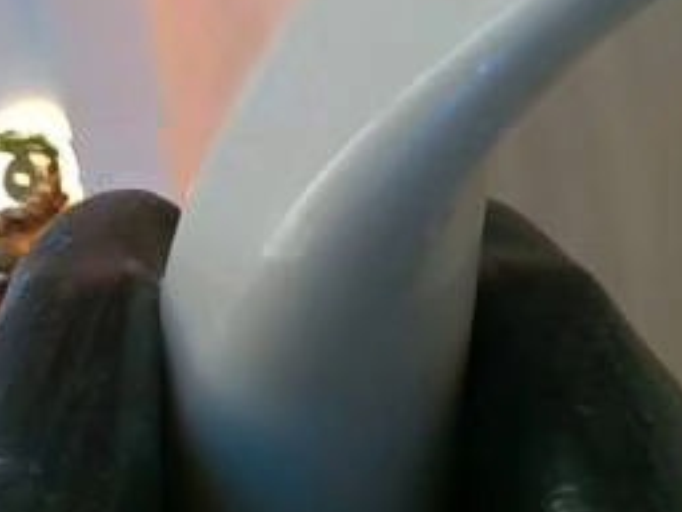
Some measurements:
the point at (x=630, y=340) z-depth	3 inches
